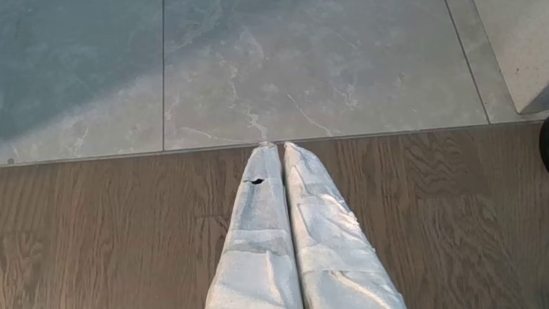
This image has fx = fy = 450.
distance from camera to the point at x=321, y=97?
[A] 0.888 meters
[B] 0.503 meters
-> [A] 0.888 meters
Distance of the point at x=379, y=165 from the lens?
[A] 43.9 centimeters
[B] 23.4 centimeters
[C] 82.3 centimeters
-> [C] 82.3 centimeters
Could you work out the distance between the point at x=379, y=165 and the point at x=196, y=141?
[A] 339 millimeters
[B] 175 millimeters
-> [A] 339 millimeters
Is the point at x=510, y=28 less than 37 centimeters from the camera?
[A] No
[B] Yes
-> [A] No
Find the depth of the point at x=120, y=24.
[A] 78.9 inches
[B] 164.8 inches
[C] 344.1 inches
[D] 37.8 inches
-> [D] 37.8 inches
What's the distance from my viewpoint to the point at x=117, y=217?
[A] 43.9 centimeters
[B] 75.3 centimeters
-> [B] 75.3 centimeters
